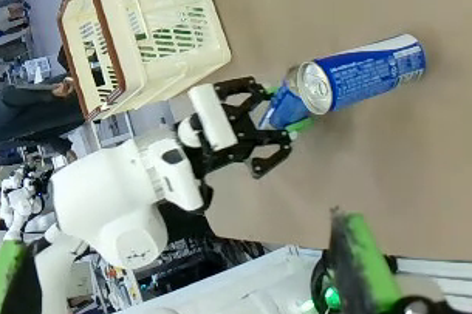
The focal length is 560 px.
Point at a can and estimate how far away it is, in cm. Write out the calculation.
Location: (336, 81)
Edge pixels: (354, 49), (368, 98)
Size in the image = sqrt((368 - 354)**2 + (98 - 49)**2) = 51 px
True size ~ 5.1 cm
Distance from the camera = focal length * true size / size in the image = 560 * 5.1 / 51 = 56.0 cm
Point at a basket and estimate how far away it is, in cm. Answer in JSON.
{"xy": [140, 27], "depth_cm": 91.0}
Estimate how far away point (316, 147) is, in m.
0.791
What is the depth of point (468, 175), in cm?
53.4
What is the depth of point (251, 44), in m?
0.886
